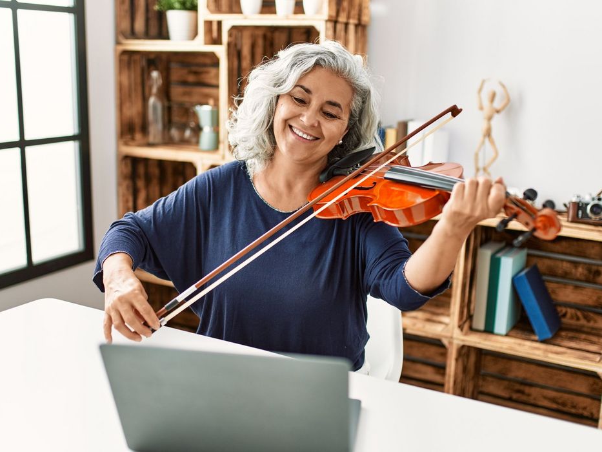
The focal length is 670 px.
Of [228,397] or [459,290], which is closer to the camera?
[228,397]

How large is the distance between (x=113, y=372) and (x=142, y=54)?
91.2 inches

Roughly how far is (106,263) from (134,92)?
175 centimetres

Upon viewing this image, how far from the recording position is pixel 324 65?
1590mm

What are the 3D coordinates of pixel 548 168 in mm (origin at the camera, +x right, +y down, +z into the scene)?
(903, -209, 2412)

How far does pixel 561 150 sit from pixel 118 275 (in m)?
1.71

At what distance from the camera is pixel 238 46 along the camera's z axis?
2.72 metres

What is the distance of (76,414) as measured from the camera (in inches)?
43.9

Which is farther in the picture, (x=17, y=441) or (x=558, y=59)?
(x=558, y=59)

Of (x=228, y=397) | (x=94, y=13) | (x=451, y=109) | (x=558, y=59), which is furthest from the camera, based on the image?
(x=94, y=13)

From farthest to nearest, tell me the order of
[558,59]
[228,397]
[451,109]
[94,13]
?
[94,13], [558,59], [451,109], [228,397]

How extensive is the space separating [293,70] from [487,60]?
112 centimetres

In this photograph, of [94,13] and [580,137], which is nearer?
[580,137]

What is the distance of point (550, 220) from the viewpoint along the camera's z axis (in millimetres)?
1055

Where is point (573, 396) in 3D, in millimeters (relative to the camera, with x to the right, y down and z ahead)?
(1065, 665, 2578)

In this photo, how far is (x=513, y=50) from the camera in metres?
2.38

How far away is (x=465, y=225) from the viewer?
44.8 inches

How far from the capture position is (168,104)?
10.2ft

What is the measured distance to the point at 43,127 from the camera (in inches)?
107

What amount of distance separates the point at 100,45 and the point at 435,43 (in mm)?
1398

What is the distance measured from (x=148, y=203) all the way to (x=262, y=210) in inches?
63.1

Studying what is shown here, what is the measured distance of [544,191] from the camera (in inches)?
95.8

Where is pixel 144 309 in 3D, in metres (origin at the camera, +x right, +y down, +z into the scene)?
(-0.29, 0.15, 1.22)
